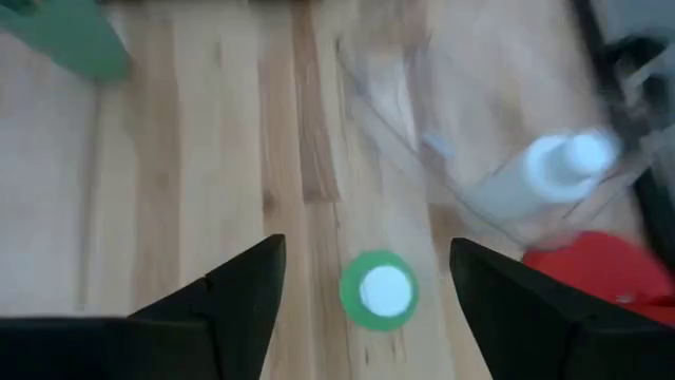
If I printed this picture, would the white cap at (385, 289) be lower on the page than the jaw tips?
yes
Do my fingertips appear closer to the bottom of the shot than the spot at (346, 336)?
no
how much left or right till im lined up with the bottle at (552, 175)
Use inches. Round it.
right: 5 in
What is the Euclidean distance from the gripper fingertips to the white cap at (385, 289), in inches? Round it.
approximately 3 in
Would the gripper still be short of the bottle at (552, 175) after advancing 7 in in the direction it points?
no
